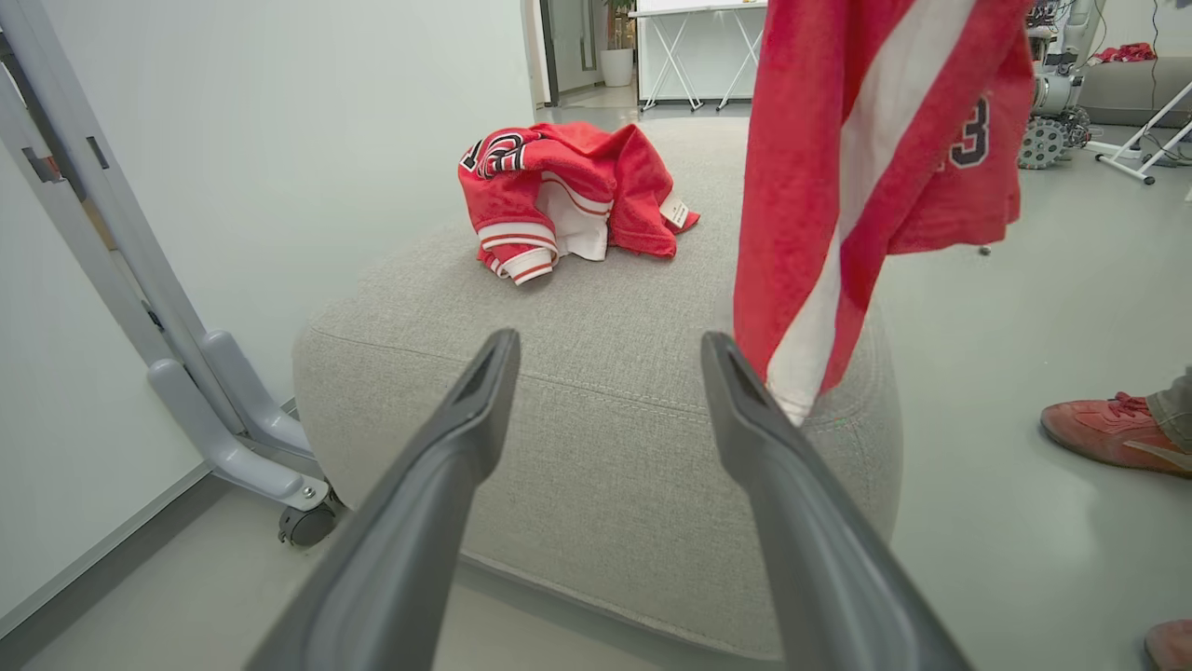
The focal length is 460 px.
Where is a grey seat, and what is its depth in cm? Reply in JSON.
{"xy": [610, 520], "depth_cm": 32.7}
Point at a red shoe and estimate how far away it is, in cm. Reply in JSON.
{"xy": [1106, 430], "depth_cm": 58.2}
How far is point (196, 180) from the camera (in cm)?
55.2
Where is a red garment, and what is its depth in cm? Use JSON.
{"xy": [564, 183], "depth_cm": 38.1}
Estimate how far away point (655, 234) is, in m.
0.399
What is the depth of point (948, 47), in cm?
17.1
